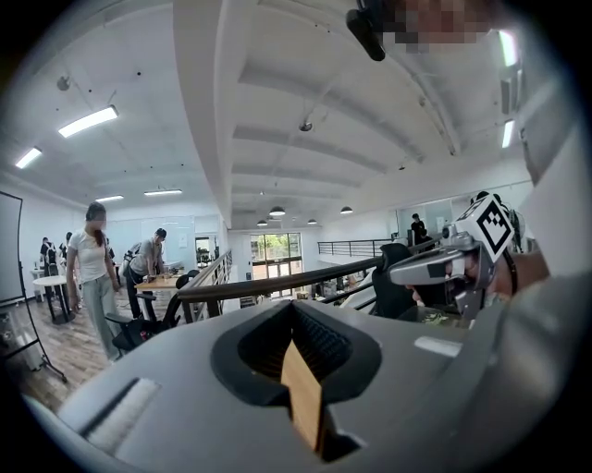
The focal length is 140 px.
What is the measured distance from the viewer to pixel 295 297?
8.562 metres

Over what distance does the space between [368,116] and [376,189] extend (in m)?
4.050

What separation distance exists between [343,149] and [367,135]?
32.74 inches

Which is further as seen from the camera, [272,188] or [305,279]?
[272,188]

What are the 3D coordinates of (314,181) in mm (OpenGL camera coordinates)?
(872, 2094, -5260)

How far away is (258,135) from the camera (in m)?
2.826

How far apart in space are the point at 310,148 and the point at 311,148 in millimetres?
30

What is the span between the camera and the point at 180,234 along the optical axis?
4.148 metres

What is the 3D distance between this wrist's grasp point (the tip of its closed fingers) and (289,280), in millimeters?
772

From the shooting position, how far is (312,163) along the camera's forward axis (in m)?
4.308

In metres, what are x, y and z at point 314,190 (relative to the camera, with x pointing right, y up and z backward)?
(0.972, 2.010, -6.186)

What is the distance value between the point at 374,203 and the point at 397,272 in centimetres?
681.9

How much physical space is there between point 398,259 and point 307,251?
6660 millimetres

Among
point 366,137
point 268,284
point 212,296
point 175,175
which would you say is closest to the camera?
point 212,296

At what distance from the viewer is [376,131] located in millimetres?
2406

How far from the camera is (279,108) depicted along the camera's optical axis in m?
2.168

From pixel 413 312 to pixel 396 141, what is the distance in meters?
4.031

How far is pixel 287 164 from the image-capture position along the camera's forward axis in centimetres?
428.4

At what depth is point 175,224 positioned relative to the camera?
161.08 inches

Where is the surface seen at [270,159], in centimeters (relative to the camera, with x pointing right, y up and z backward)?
(-66.9, 227.0, -387.7)

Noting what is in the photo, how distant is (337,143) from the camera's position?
11.046 feet

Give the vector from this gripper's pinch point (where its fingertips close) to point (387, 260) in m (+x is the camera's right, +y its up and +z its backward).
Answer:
(0.609, -0.121, -0.693)

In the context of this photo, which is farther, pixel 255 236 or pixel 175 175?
pixel 255 236

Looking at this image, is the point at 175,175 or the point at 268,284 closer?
the point at 268,284

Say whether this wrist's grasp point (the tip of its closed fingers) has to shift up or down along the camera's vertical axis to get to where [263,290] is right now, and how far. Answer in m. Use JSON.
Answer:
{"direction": "down", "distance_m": 0.275}

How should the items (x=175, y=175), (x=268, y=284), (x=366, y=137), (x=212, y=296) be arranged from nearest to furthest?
(x=212, y=296) < (x=268, y=284) < (x=366, y=137) < (x=175, y=175)

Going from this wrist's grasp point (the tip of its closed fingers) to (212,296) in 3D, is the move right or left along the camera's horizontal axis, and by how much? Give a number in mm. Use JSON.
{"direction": "left", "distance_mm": 439}
